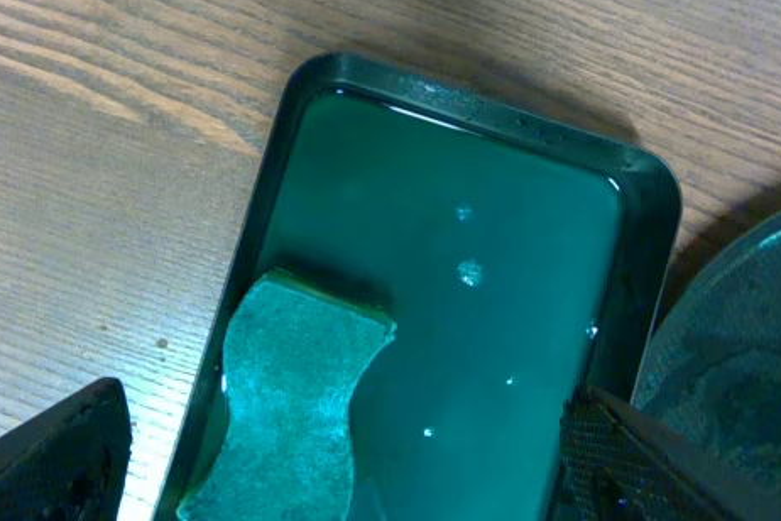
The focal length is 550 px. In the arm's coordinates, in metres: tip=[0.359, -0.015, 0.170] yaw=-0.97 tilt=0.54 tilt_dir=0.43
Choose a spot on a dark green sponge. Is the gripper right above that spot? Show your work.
Dark green sponge: pixel (303, 342)
Going straight down, the gripper lands at: (311, 319)
Offset right in the picture ~ -0.004 m
Offset up in the picture ~ -0.011 m
Picture right, in the arm's axes = (cos(yaw), sin(yaw)) = (cos(-0.97), sin(-0.97)) = (0.565, -0.825)
Picture up, in the arm's axes = (-sin(yaw), cos(yaw)) = (0.825, 0.565)
Move = offset right * picture right + offset up * picture up = -0.004 * (0.565, -0.825) + (-0.011) * (0.825, 0.565) = (-0.011, -0.003) m
New position = tip + move = (0.359, -0.015) + (-0.011, -0.003) = (0.348, -0.018) m
Distance to move = sqrt((-0.011)**2 + (-0.003)**2) = 0.011 m
Lined up (within 0.02 m)? 0.011 < 0.02, so yes
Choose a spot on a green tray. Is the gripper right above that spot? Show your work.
Green tray: pixel (462, 213)
Going straight down, the gripper lands at: (311, 319)
Offset right in the picture ~ 0.077 m
Offset up in the picture ~ 0.050 m
Picture right, in the arm's axes = (cos(yaw), sin(yaw)) = (cos(-0.97), sin(-0.97)) = (0.565, -0.825)
Picture up, in the arm's axes = (-sin(yaw), cos(yaw)) = (0.825, 0.565)
Move = offset right * picture right + offset up * picture up = 0.077 * (0.565, -0.825) + 0.050 * (0.825, 0.565) = (0.085, -0.035) m
New position = tip + move = (0.359, -0.015) + (0.085, -0.035) = (0.444, -0.050) m
Distance to move = sqrt(0.085**2 + (-0.035)**2) = 0.092 m
Lined up (within 0.02 m)? 0.092 >= 0.02, so no
